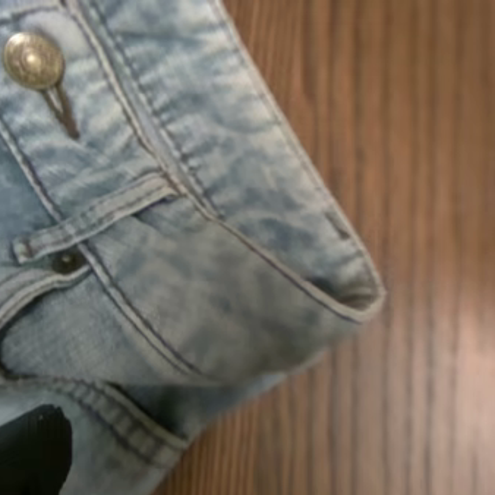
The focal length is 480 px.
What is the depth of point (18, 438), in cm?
7.8
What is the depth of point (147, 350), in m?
0.158
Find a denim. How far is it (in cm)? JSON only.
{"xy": [223, 283], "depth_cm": 16.4}
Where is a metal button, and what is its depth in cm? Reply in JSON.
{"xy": [34, 65], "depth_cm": 15.5}
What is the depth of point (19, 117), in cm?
15.4
